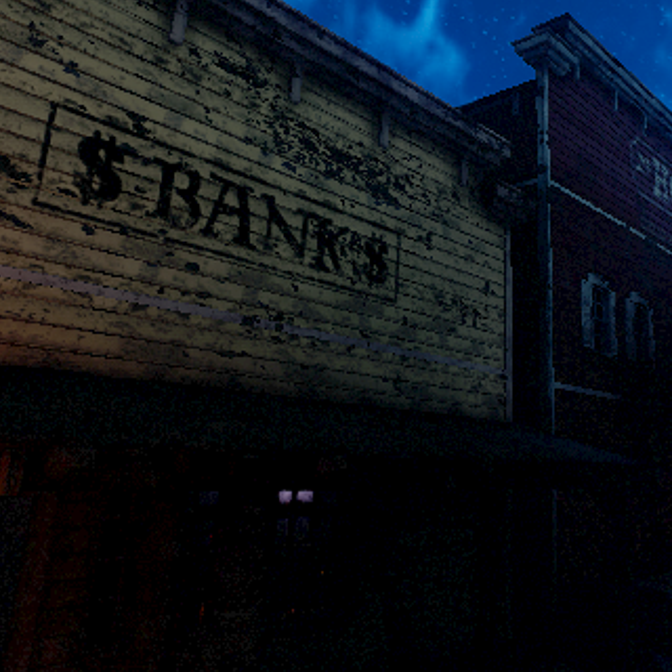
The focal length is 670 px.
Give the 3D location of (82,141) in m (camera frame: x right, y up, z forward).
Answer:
(-2.47, 1.91, 6.47)

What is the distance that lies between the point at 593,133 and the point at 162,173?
11.2 metres

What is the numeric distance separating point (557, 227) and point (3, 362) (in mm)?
10444

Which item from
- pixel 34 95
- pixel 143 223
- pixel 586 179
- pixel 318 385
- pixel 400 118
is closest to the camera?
pixel 34 95

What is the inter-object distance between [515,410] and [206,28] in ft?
28.6

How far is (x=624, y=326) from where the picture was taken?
1470cm

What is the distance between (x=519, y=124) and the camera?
1347 centimetres

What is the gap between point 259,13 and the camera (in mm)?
7686

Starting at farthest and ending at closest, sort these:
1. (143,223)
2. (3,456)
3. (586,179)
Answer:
(586,179)
(143,223)
(3,456)

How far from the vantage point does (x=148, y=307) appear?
687cm

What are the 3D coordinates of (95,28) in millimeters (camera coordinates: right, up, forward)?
(-2444, 3134, 6569)

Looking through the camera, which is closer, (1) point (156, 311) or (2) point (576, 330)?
(1) point (156, 311)

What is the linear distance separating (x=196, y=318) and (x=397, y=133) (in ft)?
14.6

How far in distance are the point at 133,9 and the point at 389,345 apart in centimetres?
521

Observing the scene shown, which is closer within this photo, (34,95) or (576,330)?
(34,95)

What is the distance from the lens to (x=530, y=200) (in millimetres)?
11541

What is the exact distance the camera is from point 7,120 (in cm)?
599

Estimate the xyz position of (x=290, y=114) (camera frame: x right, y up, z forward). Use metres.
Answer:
(-0.57, 2.84, 8.30)

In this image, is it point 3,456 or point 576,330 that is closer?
point 3,456

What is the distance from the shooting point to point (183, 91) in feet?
23.7

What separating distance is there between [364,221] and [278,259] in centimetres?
165

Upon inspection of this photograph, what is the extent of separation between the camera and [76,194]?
21.0 ft

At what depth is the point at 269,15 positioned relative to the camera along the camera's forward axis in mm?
7729
